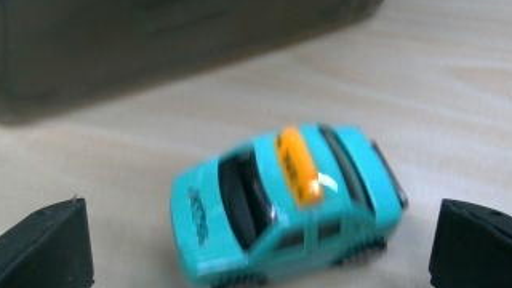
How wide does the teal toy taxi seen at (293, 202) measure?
1.5 inches
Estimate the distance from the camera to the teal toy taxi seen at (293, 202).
3.3 inches
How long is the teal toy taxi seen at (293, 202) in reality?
2.5 inches
